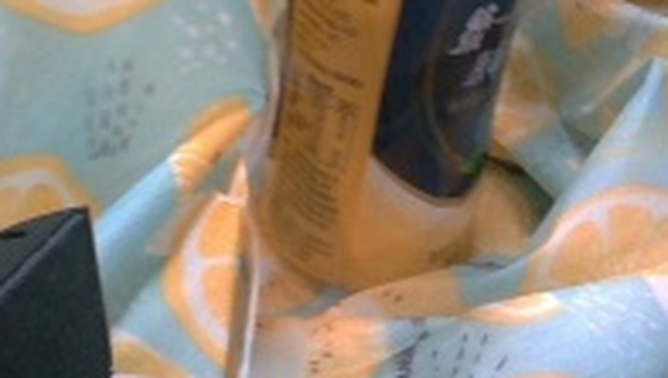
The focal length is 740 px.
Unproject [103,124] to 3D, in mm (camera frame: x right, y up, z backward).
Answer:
(-37, 10, -123)

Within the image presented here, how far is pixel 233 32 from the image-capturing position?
131 mm

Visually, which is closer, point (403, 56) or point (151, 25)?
point (151, 25)

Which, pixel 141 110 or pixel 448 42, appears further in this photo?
pixel 448 42

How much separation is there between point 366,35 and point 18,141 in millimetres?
66

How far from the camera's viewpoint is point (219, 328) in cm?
11.5

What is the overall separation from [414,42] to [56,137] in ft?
0.226

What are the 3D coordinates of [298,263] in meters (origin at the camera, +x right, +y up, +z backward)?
(-0.009, -0.019, -0.187)

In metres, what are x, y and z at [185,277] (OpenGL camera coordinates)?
(-0.024, -0.014, -0.119)

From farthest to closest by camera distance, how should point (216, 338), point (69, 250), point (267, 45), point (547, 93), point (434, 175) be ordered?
point (547, 93)
point (434, 175)
point (267, 45)
point (216, 338)
point (69, 250)

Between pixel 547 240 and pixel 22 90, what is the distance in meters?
0.105

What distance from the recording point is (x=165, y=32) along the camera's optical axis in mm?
126

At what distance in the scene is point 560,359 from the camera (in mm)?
130

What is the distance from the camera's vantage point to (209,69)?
0.129 metres

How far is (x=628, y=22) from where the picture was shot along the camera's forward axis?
210 mm

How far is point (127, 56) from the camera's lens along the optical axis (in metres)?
0.123

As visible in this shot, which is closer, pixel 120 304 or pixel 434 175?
pixel 120 304

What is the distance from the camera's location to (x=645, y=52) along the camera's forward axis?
0.204 meters

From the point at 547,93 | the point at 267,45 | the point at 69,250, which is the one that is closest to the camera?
the point at 69,250

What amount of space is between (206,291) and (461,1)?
2.85 inches

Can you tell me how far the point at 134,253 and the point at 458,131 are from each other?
81mm

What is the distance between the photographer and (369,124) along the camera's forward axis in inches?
6.32

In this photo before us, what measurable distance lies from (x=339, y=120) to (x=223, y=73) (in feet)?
0.122
